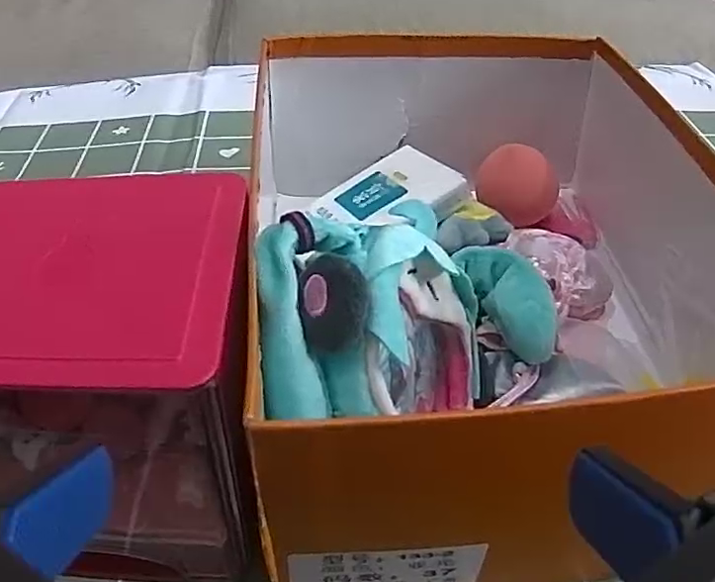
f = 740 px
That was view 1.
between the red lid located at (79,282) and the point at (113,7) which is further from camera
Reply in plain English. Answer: Seen from the camera, of the red lid located at (79,282) and the point at (113,7) the further one is the point at (113,7).
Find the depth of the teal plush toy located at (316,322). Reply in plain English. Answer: Seen from the camera, the teal plush toy located at (316,322) lies at a depth of 9.6in.
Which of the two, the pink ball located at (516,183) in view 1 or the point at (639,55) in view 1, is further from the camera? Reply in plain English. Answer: Of the pink ball located at (516,183) in view 1 and the point at (639,55) in view 1, the more remote from the camera is the point at (639,55) in view 1.
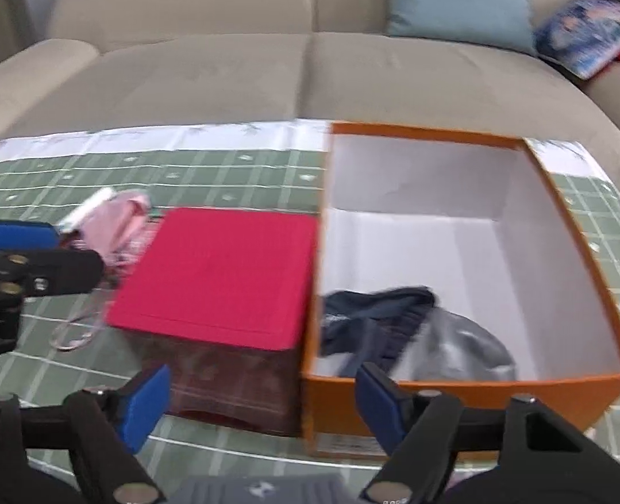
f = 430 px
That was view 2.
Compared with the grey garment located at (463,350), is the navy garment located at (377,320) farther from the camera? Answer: yes
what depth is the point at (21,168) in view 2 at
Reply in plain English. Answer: The point at (21,168) in view 2 sits 24.7in from the camera.
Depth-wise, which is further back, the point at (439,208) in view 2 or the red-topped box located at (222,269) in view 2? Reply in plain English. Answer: Between the point at (439,208) in view 2 and the red-topped box located at (222,269) in view 2, the object deeper in the scene is the point at (439,208) in view 2.
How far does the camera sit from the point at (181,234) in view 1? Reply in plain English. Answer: In camera coordinates, the point at (181,234) in view 1 has a depth of 10.0in.
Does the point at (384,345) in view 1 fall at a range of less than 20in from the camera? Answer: yes
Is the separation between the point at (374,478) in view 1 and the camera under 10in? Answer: yes
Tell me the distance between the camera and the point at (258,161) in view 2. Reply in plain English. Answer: The depth of the point at (258,161) in view 2 is 23.0in.
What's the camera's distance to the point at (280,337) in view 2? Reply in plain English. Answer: The camera sees the point at (280,337) in view 2 at a depth of 8.9in.
